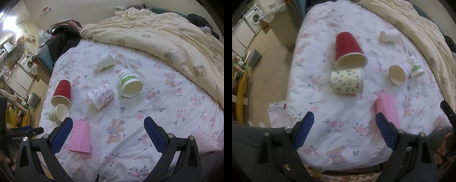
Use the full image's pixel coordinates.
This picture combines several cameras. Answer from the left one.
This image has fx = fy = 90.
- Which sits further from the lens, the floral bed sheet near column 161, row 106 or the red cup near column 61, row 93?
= red cup
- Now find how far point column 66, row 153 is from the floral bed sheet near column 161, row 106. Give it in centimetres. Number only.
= 34.9
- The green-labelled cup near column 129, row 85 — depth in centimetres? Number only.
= 25.2
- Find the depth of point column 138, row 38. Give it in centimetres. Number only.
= 35.3
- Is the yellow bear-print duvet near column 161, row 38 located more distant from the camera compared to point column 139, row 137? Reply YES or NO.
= YES.
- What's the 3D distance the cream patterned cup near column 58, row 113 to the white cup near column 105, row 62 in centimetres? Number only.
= 28.6
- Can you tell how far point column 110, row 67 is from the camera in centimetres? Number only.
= 40.2
